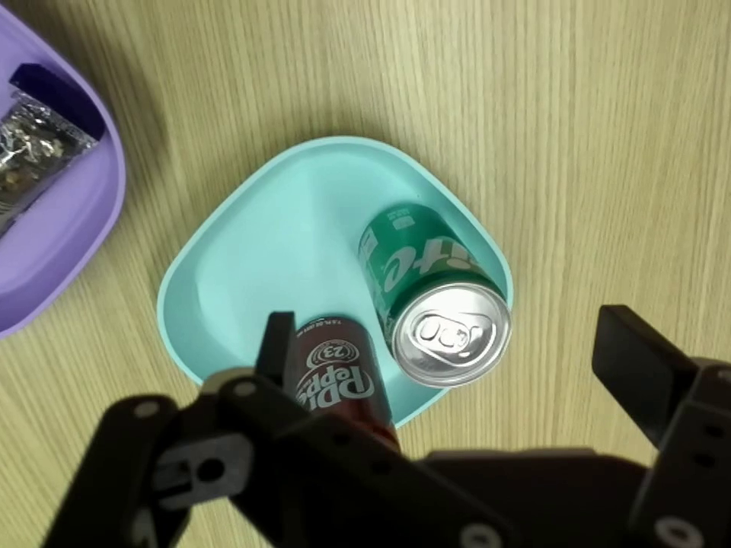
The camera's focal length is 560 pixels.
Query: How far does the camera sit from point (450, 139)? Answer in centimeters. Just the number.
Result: 31.8
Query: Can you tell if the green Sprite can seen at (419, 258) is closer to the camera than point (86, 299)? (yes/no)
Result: yes
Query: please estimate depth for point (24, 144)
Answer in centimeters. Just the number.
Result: 26.1
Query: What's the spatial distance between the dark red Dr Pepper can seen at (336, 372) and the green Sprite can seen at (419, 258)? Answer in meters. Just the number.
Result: 0.084
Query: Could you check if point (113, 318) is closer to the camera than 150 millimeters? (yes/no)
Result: no
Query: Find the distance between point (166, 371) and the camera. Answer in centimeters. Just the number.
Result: 36.2
